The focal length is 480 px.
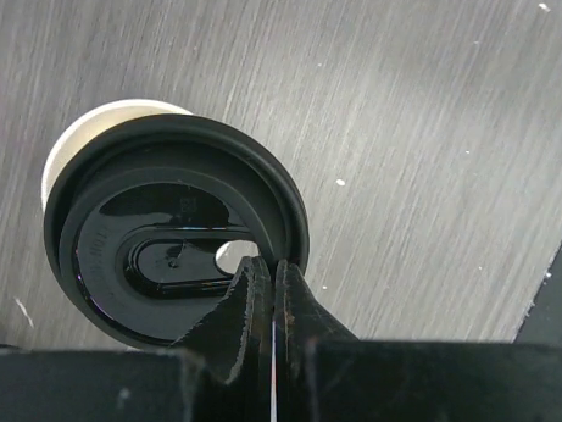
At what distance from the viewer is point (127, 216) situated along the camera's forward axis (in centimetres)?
14.4

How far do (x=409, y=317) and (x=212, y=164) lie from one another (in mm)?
282

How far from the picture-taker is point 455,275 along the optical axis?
0.373 metres

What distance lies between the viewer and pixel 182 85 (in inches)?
12.20

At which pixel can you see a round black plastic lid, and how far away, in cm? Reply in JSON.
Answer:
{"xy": [152, 232], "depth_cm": 14.7}

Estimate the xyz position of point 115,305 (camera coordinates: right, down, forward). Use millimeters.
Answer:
(-53, 30, 154)

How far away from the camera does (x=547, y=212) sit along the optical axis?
1.215 ft

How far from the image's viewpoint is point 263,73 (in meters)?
0.315

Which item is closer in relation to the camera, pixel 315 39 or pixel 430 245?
pixel 315 39

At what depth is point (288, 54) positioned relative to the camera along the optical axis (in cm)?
31.4

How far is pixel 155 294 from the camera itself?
155 millimetres

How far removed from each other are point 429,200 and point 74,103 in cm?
25.4

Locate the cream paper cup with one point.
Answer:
(92, 133)

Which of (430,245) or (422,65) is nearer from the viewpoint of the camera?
(422,65)

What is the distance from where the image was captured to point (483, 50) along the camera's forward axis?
0.331 metres

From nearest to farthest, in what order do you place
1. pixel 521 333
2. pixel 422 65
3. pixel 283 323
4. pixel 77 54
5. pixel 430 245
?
pixel 283 323 < pixel 77 54 < pixel 422 65 < pixel 430 245 < pixel 521 333

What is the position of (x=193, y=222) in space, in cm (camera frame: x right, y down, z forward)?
(-2.7, 0.4, 14.6)

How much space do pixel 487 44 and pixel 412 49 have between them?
0.055 m

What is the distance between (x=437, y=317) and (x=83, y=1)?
33.7cm
